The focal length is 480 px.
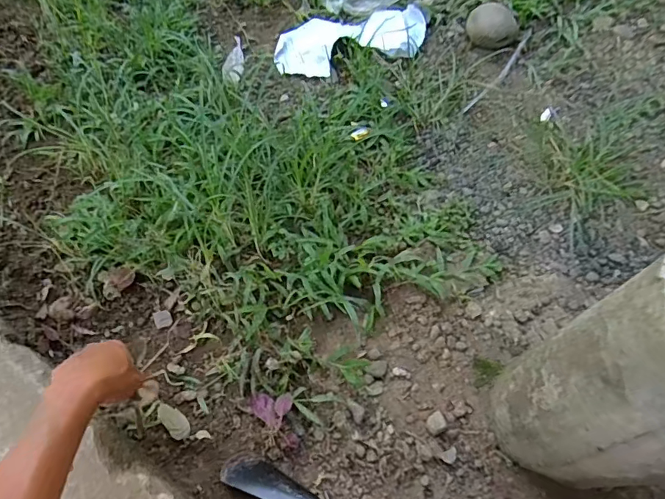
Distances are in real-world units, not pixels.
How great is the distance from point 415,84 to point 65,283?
2.086ft

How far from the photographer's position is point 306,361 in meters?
0.597

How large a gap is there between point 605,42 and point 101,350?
940 millimetres

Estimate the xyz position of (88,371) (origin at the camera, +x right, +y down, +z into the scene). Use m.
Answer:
(-0.206, 0.103, 0.383)

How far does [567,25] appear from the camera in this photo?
88.8 cm

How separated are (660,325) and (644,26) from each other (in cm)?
78.0

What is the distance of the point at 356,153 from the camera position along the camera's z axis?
0.761 meters

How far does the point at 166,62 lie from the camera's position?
79.7 cm

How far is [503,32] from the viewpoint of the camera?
2.816ft

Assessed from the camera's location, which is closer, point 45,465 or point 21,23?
point 45,465

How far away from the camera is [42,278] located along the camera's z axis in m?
0.632

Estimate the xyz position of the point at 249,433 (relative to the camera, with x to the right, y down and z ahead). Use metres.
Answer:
(-0.102, 0.223, 0.570)

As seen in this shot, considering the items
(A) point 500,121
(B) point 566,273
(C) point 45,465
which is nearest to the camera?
(C) point 45,465

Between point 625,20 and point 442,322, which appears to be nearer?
point 442,322

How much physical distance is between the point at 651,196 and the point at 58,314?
2.892 ft

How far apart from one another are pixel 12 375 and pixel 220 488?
0.266 m

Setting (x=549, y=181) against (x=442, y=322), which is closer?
(x=442, y=322)

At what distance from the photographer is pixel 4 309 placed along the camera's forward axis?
0.604 m

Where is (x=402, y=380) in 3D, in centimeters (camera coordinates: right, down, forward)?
(8.4, 16.2, 60.2)

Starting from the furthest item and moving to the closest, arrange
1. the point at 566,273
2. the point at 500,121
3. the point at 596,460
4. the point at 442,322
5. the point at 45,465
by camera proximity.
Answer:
1. the point at 500,121
2. the point at 566,273
3. the point at 442,322
4. the point at 596,460
5. the point at 45,465

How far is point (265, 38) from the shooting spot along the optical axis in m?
0.880

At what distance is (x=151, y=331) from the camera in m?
0.619

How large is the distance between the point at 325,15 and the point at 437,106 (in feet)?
0.925
